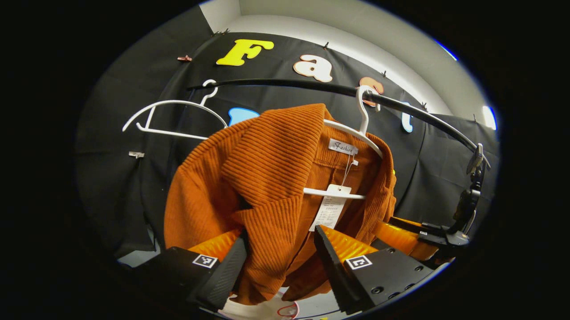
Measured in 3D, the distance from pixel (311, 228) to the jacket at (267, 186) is 12.9 cm.
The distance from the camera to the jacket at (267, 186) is 11.2 cm.
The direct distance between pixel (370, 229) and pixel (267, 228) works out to 19.8 cm.
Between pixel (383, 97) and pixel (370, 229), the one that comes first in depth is pixel (383, 97).
